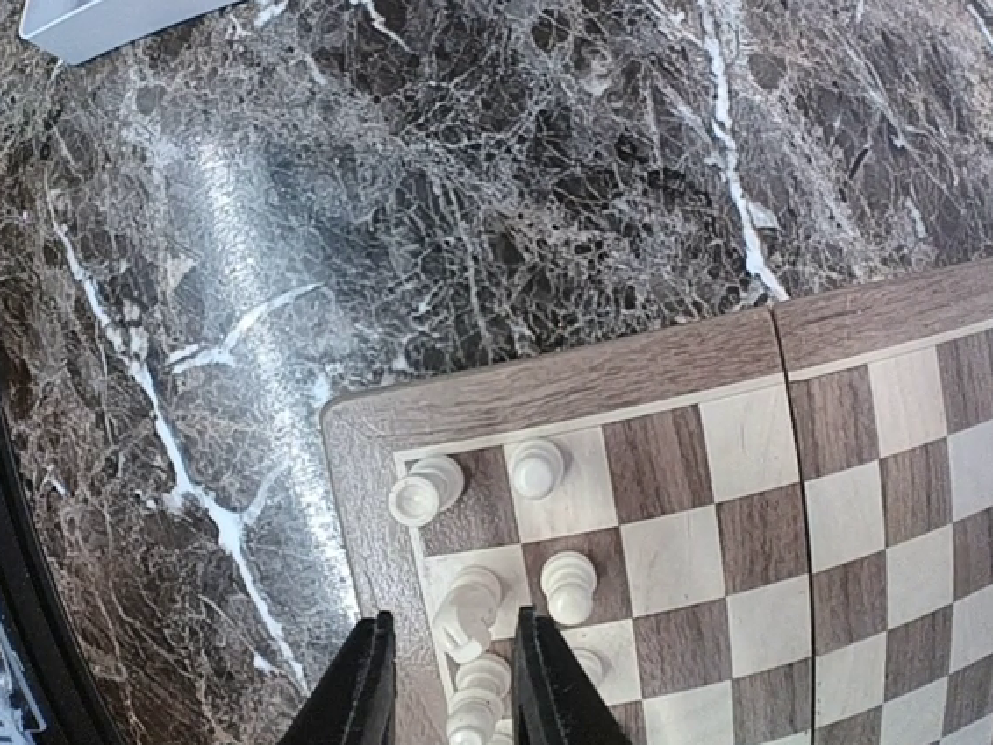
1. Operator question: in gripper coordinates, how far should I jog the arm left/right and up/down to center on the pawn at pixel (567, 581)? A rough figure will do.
It's 3 cm right and 4 cm down.
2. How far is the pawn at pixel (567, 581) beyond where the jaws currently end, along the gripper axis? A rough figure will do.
Around 5 cm to go.
